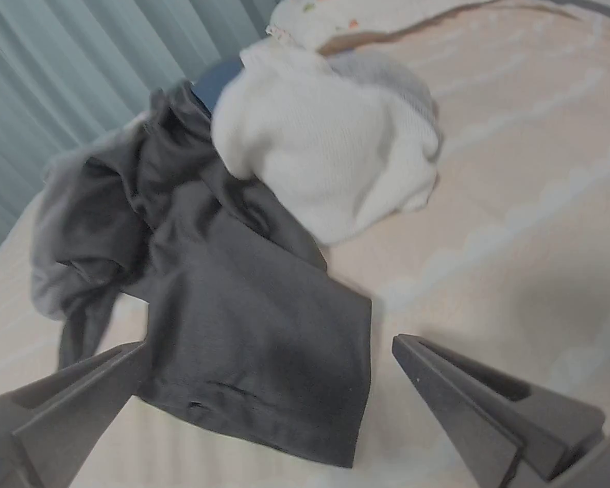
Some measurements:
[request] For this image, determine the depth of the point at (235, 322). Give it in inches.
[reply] 5.7
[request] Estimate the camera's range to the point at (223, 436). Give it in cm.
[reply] 12.2
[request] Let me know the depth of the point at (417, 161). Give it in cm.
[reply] 15.9
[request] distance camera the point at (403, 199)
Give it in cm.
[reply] 16.2
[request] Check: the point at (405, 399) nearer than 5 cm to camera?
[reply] no
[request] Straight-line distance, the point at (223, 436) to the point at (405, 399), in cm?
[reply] 9.2
